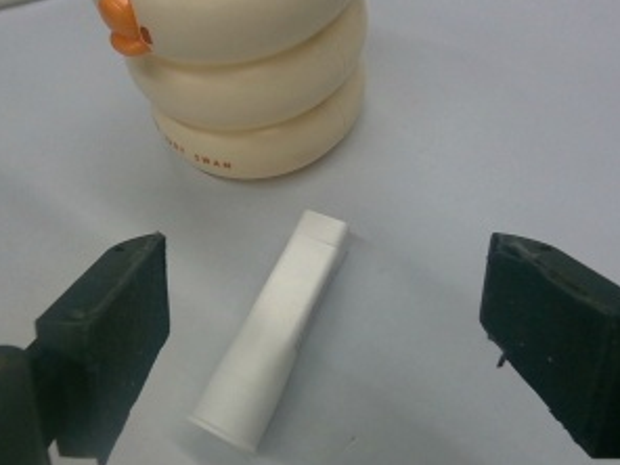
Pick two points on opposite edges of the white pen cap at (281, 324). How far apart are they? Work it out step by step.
True size ≈ 8.6 cm
Opposite edges: (221, 436), (339, 219)
Size in pixels = √((339 - 221)² + (436 - 219)²) = 247 px
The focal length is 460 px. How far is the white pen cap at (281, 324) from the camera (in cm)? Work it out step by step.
Depth = focal length × true size / size in pixels = 460 × 8.6 / 247 = 16.0 cm
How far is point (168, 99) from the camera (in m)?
0.170
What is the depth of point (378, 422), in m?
0.155
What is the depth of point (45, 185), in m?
0.231
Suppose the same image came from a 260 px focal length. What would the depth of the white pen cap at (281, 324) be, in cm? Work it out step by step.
Depth = focal length × true size / size in pixels = 260 × 8.6 / 247 = 9.1 cm
